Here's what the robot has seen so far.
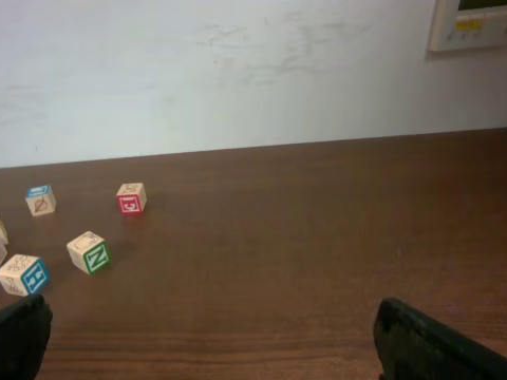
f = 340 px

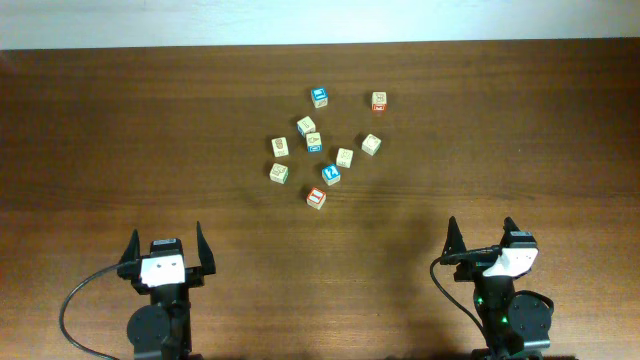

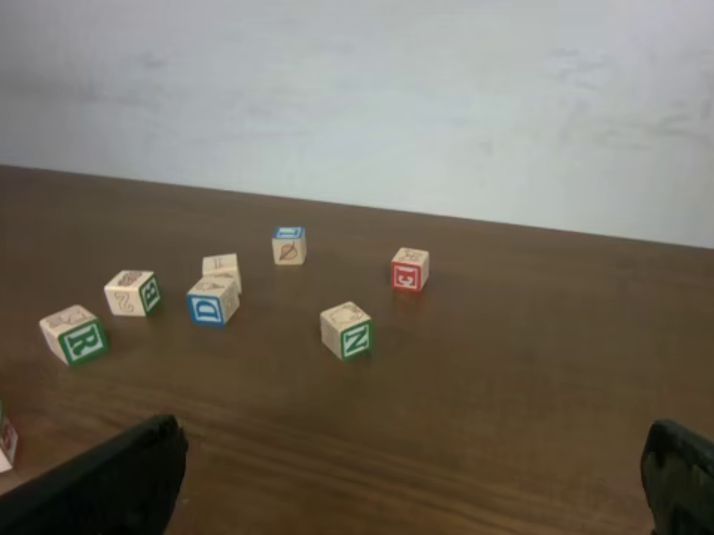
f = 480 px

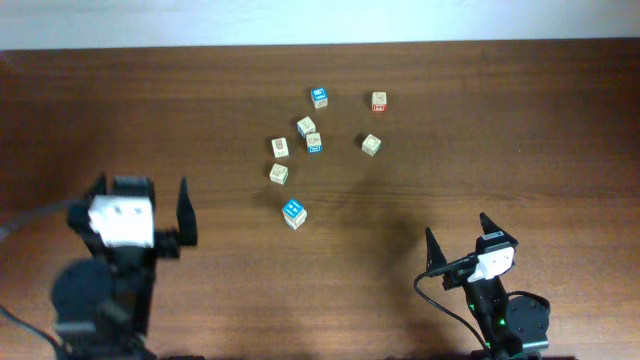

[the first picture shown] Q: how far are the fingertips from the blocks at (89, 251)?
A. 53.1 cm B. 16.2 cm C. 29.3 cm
C.

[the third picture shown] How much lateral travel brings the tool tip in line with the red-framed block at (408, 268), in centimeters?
0.5 cm to the left

